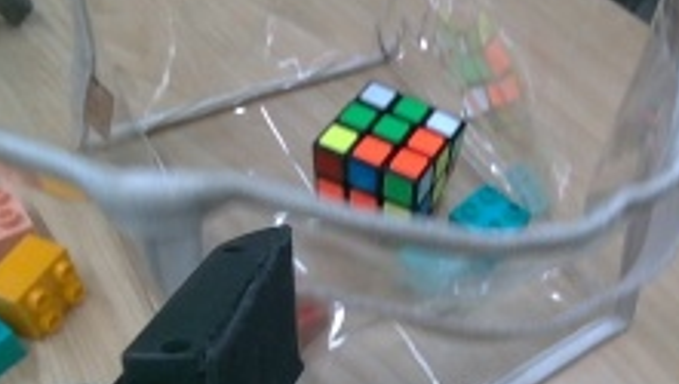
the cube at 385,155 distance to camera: 0.316 metres.
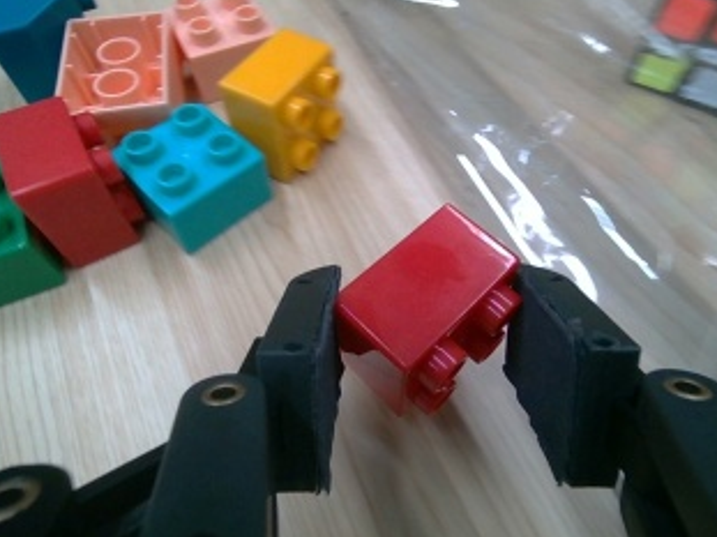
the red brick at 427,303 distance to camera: 0.087 metres.
